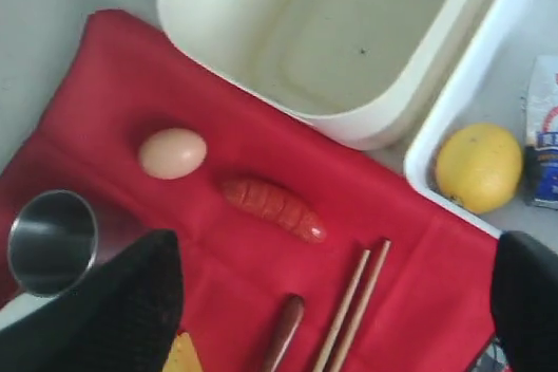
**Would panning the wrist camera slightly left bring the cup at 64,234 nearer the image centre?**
yes

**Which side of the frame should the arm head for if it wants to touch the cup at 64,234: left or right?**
left

